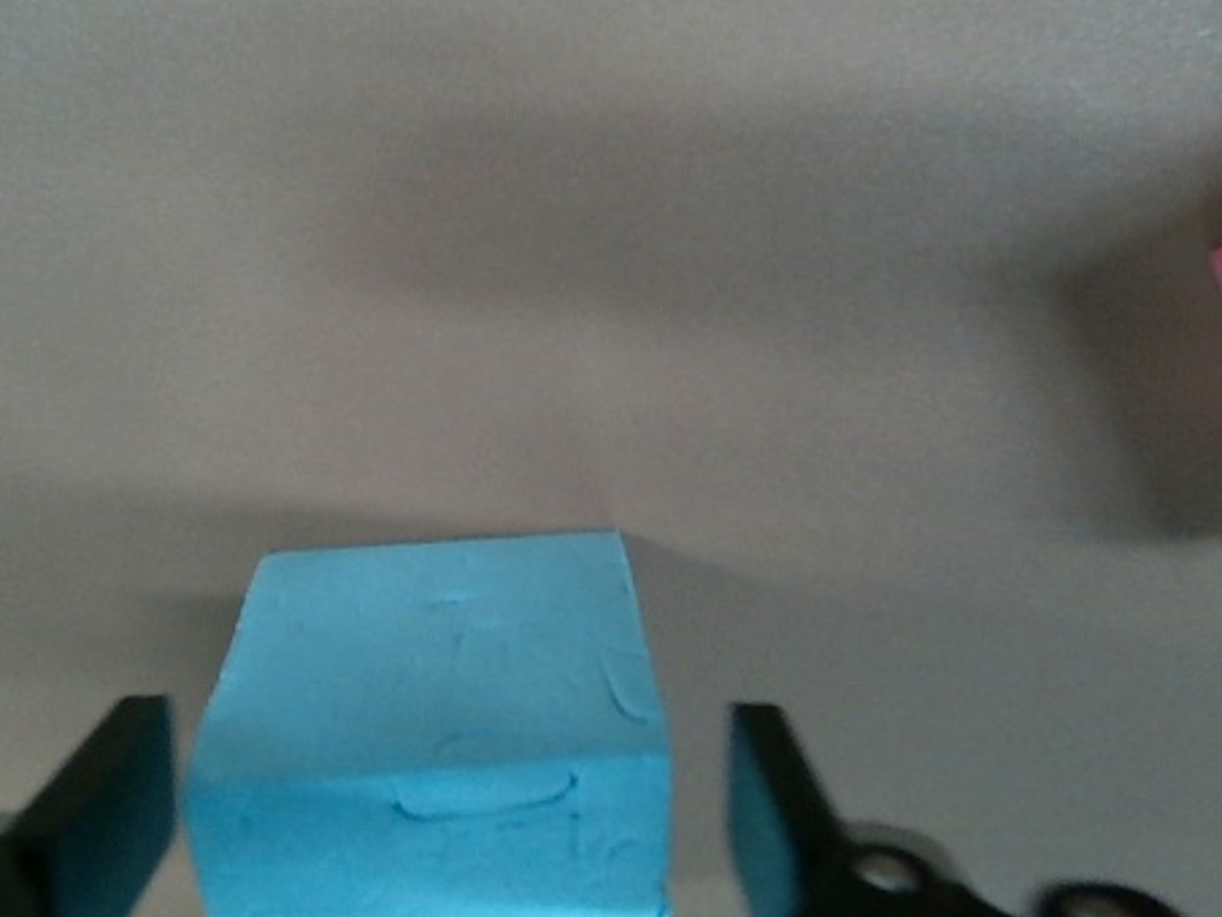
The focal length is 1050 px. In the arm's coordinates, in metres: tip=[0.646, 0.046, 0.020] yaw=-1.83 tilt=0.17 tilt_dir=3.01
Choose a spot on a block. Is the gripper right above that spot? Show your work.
Block: pixel (433, 769)
Going straight down, the gripper lands at: (459, 734)
Error right in the picture ≈ -0.002 m
Error up in the picture ≈ 0.018 m, after correcting for the viewing angle (in raw pixels, the point is below the landing spot)
Picture right, in the arm's axes = (cos(yaw), sin(yaw)) = (cos(-1.83), sin(-1.83)) = (-0.256, -0.967)
Picture up, in the arm's axes = (-sin(yaw), cos(yaw)) = (0.967, -0.256)
Move = error right * picture right + error up * picture up = -0.002 * (-0.256, -0.967) + 0.018 * (0.967, -0.256) = (0.018, -0.003) m
Goal = tip + move = (0.646, 0.046) + (0.018, -0.003) = (0.664, 0.043) m
Distance to move = sqrt(0.018^2 + (-0.003)^2) = 0.018 m
Lined up (within 0.02 m)? 0.018 < 0.02, so yes
